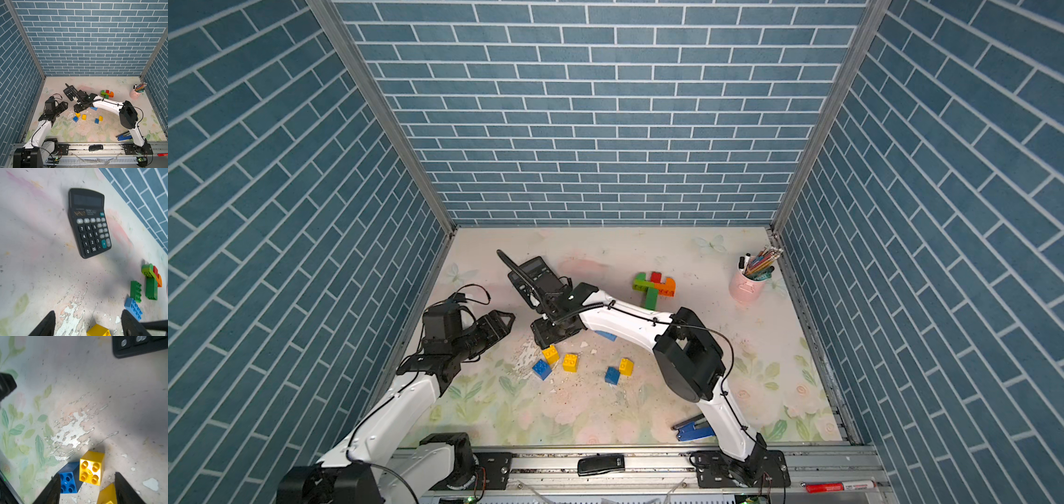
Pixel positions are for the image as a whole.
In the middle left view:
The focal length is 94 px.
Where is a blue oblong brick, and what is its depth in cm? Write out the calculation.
Location: (133, 308)
Endpoints: (126, 300), (141, 315)
Size in the image = √((141 − 126)² + (315 − 300)²) = 21 px
True size ≈ 6.8 cm
Distance = focal length × true size ÷ size in the image = 94 × 6.8 ÷ 21 = 30.4 cm
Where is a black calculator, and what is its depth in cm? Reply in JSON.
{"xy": [88, 223], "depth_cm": 23.3}
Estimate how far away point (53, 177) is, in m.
0.222
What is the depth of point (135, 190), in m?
0.413
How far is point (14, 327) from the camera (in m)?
0.135
